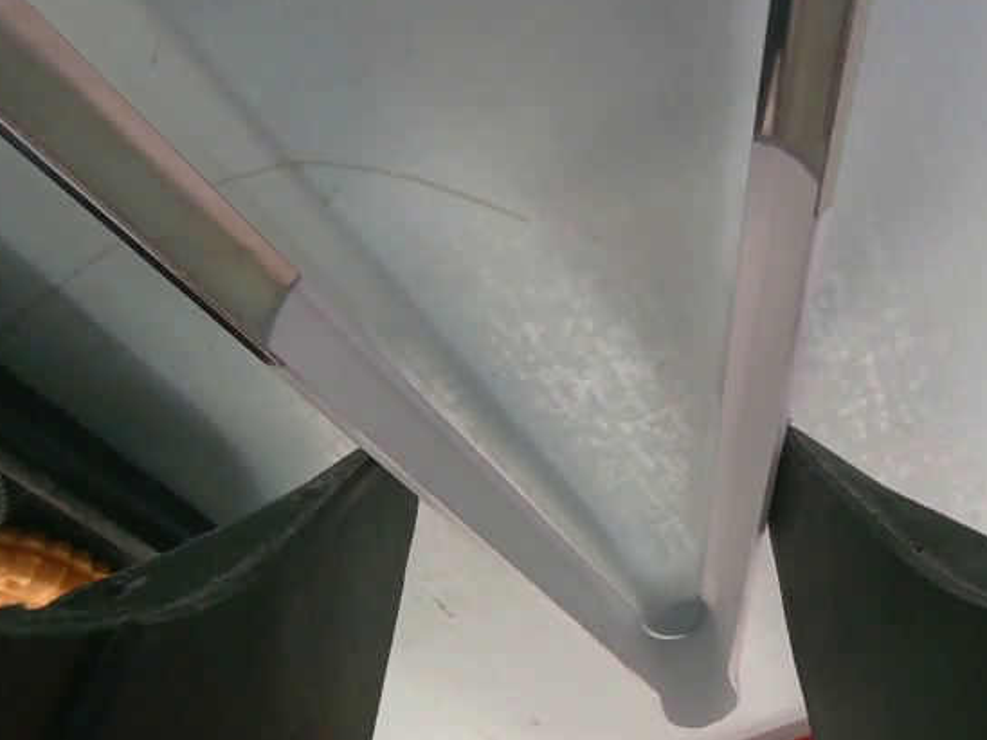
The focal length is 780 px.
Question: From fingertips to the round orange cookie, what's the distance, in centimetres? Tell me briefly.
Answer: Close to 11.1 cm.

